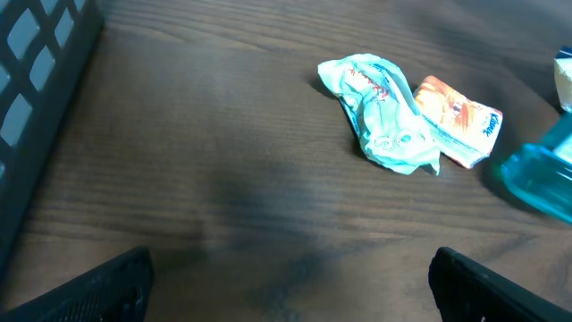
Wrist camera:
1. Estimate the left/right move needed to align the gripper with the bottle.
Right by 7.1 inches
2. Checking: how far is the bottle from my camera right now?
8.2 inches
3. For alignment with the packet at (364, 80), would you move the gripper left or right?
Right
4. After going 10 inches forward, am I still short of the packet at (364, 80)? Yes or no?
No
5. Vertically, in the tool's frame, how far is it from the tool tip's line to the packet at (364, 80)?
Up by 1.2 inches
